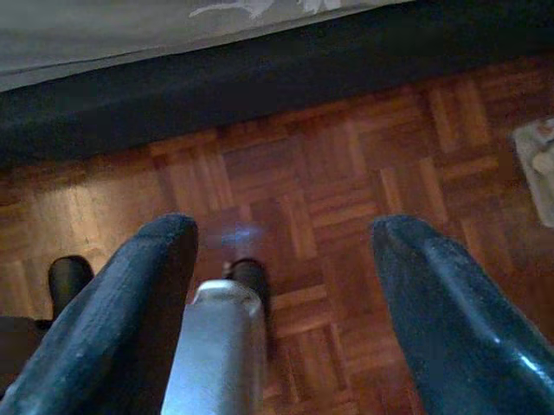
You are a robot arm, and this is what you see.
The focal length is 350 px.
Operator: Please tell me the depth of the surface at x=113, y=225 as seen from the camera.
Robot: Roughly 25.5 inches.
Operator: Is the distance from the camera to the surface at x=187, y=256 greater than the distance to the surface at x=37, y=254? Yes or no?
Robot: No.
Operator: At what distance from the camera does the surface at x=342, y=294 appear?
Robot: Roughly 26.2 inches.
